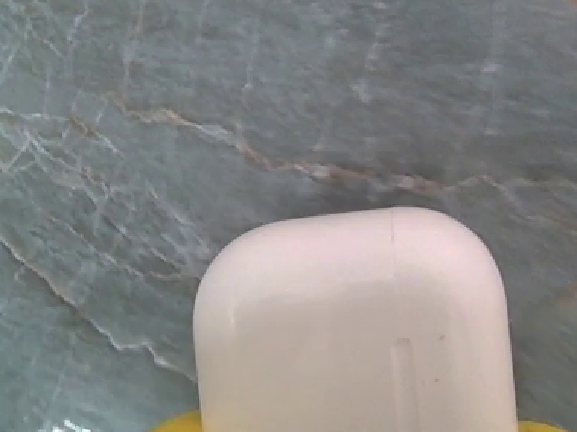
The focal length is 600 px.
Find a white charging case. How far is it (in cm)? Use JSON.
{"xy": [350, 332], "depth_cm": 7.5}
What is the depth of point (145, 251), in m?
0.11
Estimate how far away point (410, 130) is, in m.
0.11
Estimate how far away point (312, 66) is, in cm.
11.2
